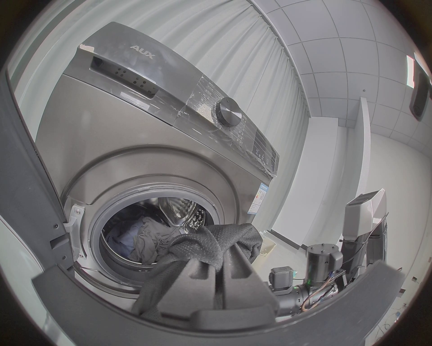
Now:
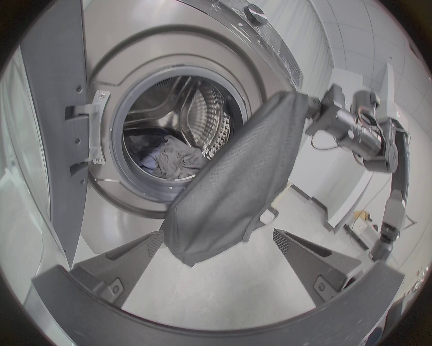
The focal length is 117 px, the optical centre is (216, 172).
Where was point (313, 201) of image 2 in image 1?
[303, 248]
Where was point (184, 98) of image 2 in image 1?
hidden
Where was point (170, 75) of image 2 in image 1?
[138, 200]
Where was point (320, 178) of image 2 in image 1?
[308, 227]
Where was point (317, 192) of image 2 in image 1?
[306, 240]
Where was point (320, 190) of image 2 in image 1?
[309, 238]
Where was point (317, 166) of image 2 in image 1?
[303, 215]
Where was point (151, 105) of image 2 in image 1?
hidden
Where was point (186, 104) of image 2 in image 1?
hidden
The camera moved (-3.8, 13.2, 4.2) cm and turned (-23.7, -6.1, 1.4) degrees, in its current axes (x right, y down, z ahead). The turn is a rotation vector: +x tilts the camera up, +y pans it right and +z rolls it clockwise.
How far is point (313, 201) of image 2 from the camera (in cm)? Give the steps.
Same point in image 1: (303, 248)
Lens distortion: too large to triangulate
Depth ≈ 191.5 cm
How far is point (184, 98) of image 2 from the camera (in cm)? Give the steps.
Same point in image 1: hidden, so can't triangulate
Depth ≈ 41.5 cm
